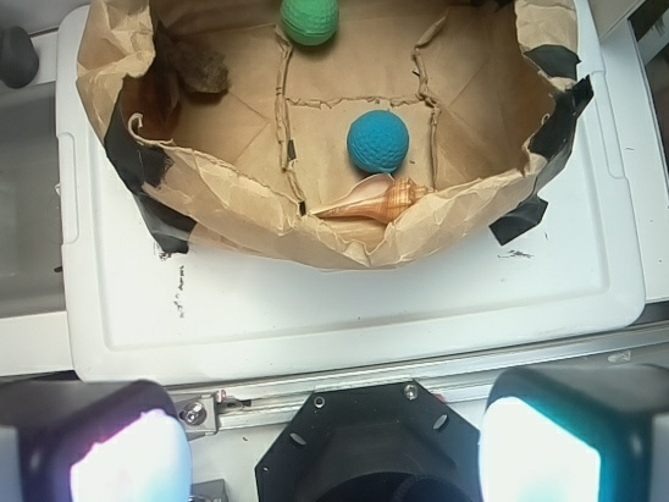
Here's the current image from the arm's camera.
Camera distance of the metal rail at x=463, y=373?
~10.8 in
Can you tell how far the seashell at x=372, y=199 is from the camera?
~10.9 in
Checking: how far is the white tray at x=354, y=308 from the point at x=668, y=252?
~9.4 in
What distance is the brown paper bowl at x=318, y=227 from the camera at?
~6.1 in
